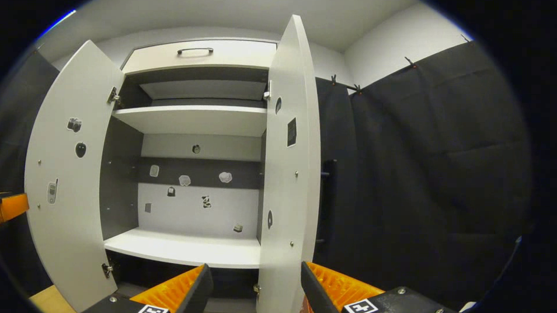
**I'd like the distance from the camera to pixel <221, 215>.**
~26.3 inches.

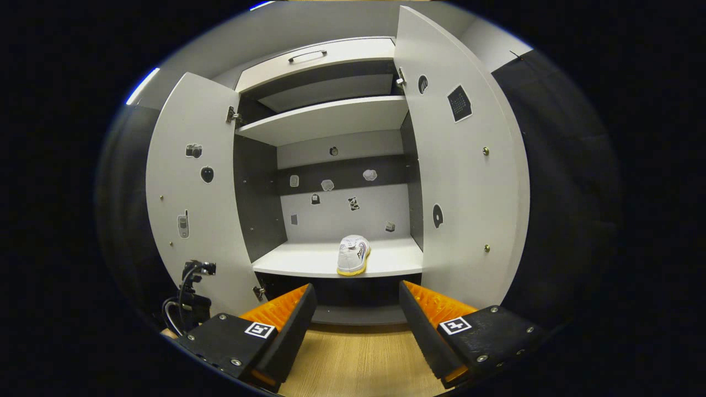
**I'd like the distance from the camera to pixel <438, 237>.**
~10.6 inches.

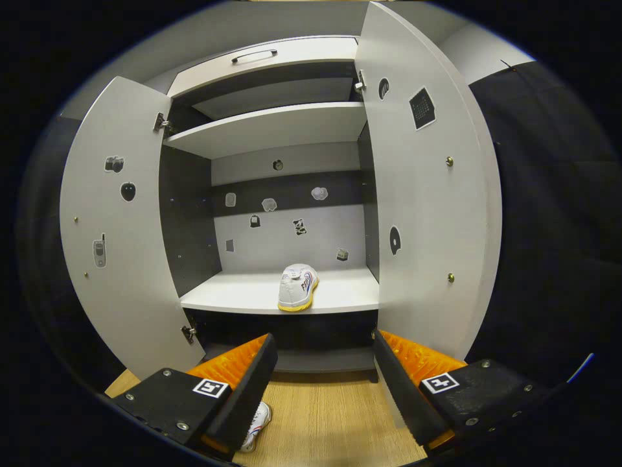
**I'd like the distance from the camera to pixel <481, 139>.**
~3.3 inches.

